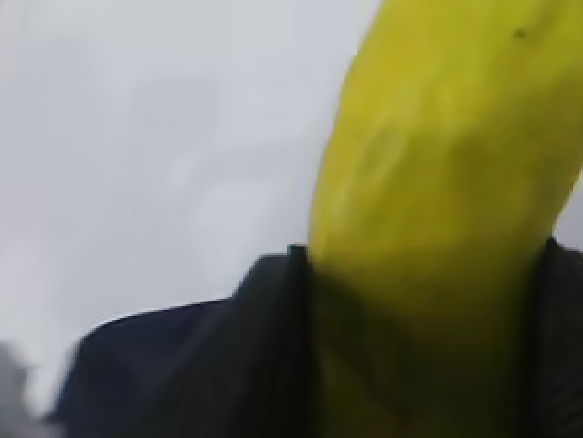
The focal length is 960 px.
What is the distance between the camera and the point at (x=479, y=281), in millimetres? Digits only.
106
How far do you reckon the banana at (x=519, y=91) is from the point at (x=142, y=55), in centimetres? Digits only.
58.3
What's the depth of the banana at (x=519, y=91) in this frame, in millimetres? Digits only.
99
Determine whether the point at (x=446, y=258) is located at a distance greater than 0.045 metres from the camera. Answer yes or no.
Yes.
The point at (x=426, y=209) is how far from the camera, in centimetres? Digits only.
10.3
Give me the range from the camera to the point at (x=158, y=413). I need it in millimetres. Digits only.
86
